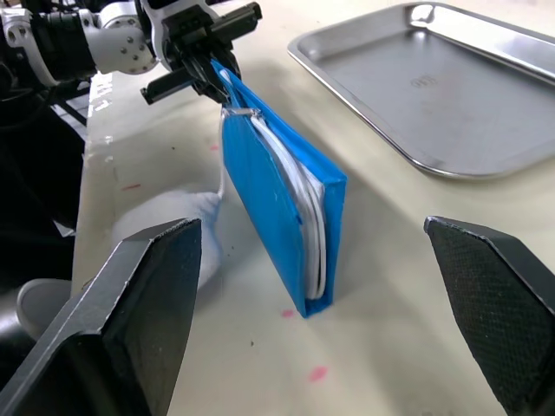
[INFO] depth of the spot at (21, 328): 32.6 cm
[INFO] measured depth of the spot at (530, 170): 22.1 cm
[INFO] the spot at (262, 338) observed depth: 17.3 cm
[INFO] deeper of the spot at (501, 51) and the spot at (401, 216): the spot at (501, 51)
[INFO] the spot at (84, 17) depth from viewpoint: 30.7 cm
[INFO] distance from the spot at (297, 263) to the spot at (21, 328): 32.2 cm
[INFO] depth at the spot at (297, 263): 15.9 cm
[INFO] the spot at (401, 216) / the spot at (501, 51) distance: 26.2 cm
